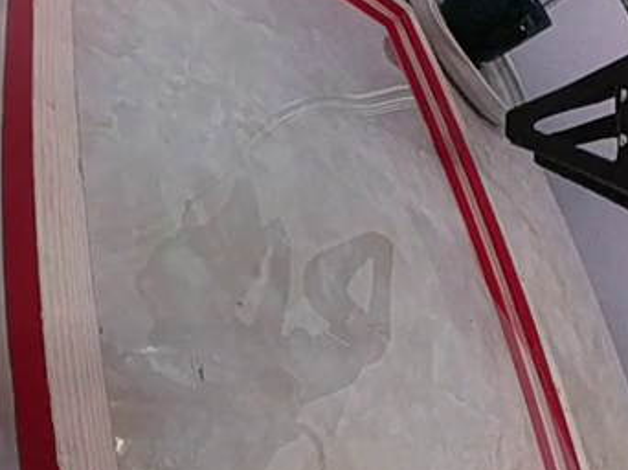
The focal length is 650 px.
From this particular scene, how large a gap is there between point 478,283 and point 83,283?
0.943 feet

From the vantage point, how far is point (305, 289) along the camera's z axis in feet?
0.850

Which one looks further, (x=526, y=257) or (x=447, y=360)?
(x=526, y=257)

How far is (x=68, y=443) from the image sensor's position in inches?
5.54

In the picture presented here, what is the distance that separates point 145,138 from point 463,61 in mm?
384

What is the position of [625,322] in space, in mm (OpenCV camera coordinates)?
(353, 99, 674)

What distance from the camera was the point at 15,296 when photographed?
154mm

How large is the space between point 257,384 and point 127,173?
0.084m

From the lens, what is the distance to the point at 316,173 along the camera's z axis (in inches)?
12.09

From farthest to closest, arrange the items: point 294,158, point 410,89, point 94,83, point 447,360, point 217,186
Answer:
point 410,89, point 447,360, point 294,158, point 217,186, point 94,83

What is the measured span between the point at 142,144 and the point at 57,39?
0.166 ft

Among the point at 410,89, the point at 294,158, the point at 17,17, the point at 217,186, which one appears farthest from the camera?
the point at 410,89

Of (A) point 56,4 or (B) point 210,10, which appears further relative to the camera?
(B) point 210,10

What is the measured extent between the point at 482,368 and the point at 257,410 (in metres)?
0.182

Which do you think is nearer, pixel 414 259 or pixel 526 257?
pixel 414 259

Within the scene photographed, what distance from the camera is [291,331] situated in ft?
0.789

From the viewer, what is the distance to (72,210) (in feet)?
0.554

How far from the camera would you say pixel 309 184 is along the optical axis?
0.974 ft

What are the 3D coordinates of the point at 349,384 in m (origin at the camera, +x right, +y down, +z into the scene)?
(0.015, 0.059, 0.253)

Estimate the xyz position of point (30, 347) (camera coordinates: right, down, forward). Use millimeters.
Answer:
(-69, 28, 147)

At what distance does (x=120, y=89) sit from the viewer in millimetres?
227

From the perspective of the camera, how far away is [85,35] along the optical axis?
0.225m

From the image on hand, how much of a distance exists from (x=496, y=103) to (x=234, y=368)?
1.427ft
